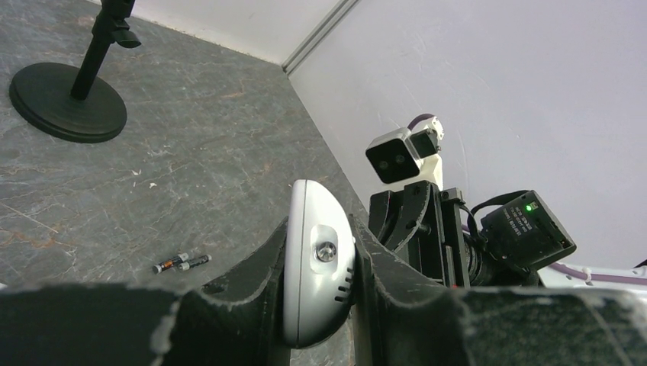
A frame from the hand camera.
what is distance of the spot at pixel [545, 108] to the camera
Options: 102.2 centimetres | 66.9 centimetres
66.9 centimetres
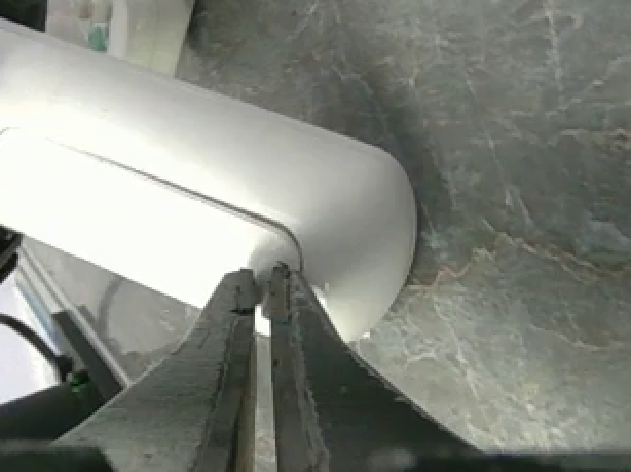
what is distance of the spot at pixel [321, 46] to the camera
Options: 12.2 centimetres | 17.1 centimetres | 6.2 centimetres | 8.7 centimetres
17.1 centimetres
